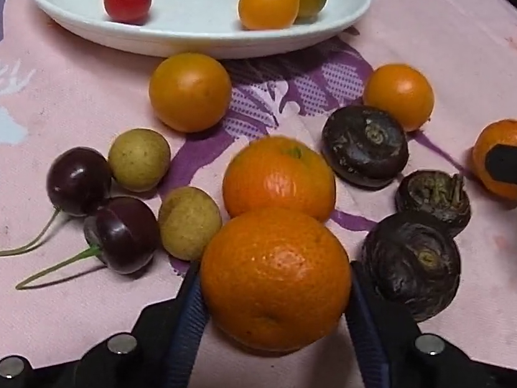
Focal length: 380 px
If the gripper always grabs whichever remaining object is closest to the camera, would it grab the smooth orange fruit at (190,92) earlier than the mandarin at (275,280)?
No

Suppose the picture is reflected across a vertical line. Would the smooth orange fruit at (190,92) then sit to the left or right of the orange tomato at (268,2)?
Right

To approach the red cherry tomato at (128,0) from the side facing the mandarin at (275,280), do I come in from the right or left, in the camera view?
Right

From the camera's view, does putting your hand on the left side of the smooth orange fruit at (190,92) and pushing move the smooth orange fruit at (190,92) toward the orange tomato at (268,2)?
Yes

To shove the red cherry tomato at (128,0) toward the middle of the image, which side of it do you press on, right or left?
Left

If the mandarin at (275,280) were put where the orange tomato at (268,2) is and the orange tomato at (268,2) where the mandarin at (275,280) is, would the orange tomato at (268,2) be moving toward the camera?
Yes

